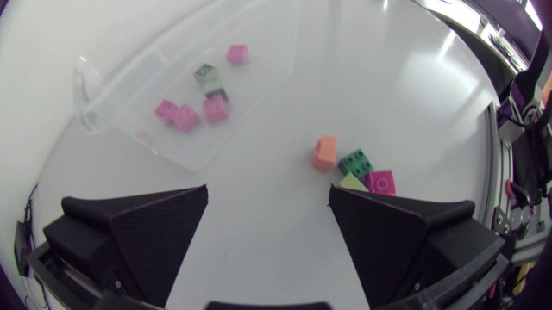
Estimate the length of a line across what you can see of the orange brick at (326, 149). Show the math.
Physical span ~ 3.9 cm
Edges: (322, 169), (329, 136)
Span in the image = sqrt((329 - 322)**2 + (169 - 136)**2) = 34 px
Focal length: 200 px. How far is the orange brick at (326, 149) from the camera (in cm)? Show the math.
Depth = focal length * physical span / span in the image = 200 * 3.9 / 34 = 22.9 cm
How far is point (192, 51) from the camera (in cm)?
12.4
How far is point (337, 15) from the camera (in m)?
0.409
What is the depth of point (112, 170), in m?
0.263
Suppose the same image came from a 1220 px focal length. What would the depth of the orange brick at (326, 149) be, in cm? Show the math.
Depth = focal length * physical span / span in the image = 1220 * 3.9 / 34 = 139.9 cm
